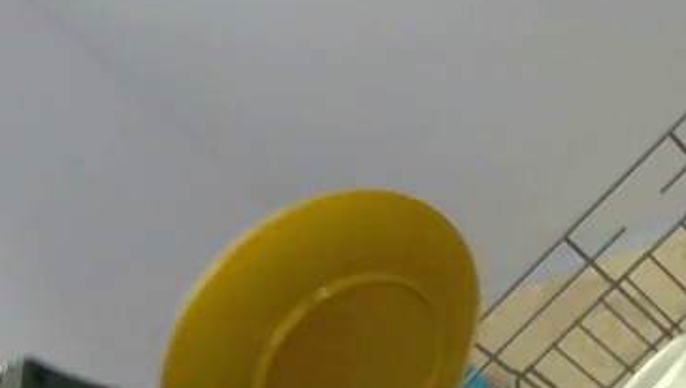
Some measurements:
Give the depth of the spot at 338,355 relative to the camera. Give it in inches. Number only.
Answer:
13.1
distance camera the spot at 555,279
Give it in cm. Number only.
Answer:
103.9
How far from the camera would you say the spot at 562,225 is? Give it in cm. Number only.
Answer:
99.5
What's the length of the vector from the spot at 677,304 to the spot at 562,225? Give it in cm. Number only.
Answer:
19.9
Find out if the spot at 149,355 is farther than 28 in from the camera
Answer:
yes
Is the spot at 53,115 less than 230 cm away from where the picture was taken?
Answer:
yes
